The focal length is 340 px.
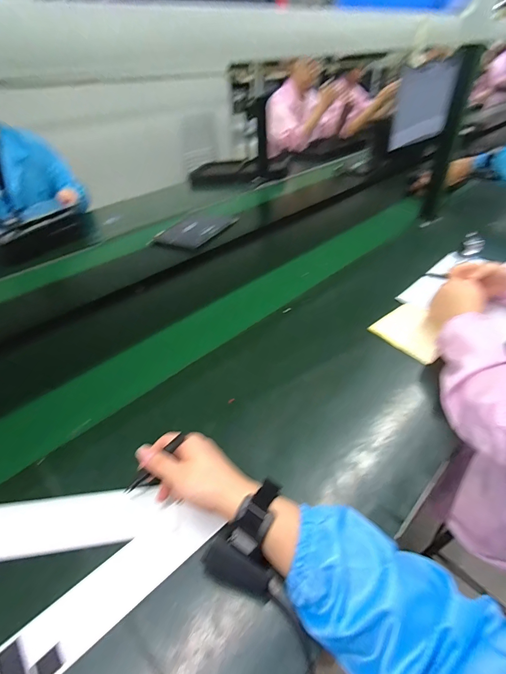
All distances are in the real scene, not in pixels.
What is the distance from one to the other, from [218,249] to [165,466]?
715 mm

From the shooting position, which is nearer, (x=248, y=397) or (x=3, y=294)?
(x=248, y=397)

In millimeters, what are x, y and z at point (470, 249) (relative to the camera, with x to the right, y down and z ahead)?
(530, -213, 819)

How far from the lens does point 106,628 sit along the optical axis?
0.332m

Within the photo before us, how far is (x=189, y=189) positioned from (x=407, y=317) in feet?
4.095

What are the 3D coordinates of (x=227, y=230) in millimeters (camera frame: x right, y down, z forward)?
(-80, -340, 1070)

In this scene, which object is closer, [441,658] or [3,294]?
[441,658]

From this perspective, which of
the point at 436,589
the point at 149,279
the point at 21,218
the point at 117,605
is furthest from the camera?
the point at 21,218

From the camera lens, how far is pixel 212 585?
1.160 feet

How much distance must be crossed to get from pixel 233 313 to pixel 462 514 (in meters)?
0.582

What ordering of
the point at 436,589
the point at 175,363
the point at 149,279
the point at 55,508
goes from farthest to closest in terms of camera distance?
the point at 149,279
the point at 175,363
the point at 55,508
the point at 436,589

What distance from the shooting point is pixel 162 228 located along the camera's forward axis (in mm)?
1066

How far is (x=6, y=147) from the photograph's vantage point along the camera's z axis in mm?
1131

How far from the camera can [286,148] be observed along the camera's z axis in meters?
1.808

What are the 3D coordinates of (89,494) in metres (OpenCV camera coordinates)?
(-0.205, 0.198, 0.423)

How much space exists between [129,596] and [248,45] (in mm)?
682

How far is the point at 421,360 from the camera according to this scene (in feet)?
1.925

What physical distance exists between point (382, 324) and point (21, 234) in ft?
3.372

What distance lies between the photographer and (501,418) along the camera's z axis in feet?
1.368

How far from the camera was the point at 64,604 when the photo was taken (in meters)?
0.345

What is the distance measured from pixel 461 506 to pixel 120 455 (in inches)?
24.27

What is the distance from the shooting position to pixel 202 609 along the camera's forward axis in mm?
341

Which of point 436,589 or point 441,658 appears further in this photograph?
point 436,589
